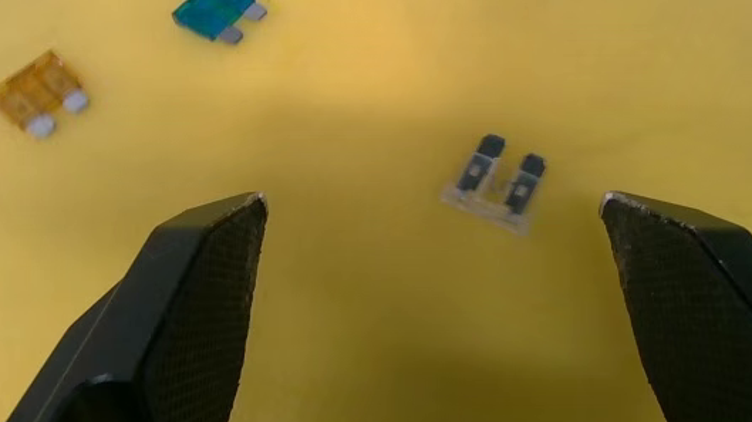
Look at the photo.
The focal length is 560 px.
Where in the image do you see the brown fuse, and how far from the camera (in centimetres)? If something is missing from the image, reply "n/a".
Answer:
(37, 91), 13.6cm
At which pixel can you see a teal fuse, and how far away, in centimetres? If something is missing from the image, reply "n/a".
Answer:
(218, 9), 14.5cm
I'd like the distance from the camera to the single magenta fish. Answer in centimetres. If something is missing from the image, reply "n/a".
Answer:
n/a
